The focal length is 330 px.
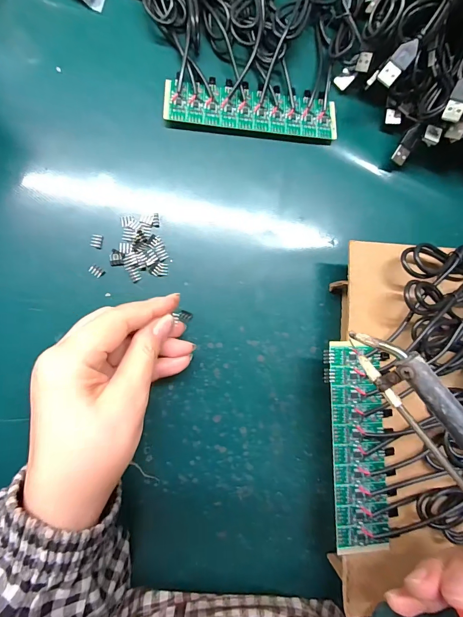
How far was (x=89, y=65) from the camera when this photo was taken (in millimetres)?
258

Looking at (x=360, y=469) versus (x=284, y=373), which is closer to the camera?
(x=360, y=469)

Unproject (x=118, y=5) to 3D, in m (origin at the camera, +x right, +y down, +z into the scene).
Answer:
(-0.091, -0.243, 0.263)

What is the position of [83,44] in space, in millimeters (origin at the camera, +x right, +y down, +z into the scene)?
(-117, -208, 258)

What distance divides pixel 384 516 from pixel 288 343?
13.4cm

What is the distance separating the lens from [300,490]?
25.9 centimetres

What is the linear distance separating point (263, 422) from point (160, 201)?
0.19m

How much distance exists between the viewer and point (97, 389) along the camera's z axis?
17.7 centimetres

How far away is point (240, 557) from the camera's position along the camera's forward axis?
24.8cm

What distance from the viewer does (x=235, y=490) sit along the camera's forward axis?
25.2 centimetres

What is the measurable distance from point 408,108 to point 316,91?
0.08 meters

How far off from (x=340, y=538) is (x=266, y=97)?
33.7cm

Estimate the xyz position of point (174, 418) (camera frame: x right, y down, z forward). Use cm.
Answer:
(-4.4, 8.3, 24.9)

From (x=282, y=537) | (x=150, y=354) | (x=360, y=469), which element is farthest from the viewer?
(x=282, y=537)

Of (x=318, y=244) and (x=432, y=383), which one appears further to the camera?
(x=318, y=244)

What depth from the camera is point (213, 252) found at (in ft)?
0.85

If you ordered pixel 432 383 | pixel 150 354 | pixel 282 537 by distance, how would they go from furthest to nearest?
pixel 282 537 > pixel 150 354 > pixel 432 383

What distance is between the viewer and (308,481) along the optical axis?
260 millimetres

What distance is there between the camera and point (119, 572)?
7.82 inches

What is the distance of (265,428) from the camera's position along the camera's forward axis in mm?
257

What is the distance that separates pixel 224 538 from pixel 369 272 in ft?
0.74

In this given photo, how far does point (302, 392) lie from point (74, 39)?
33.4 cm
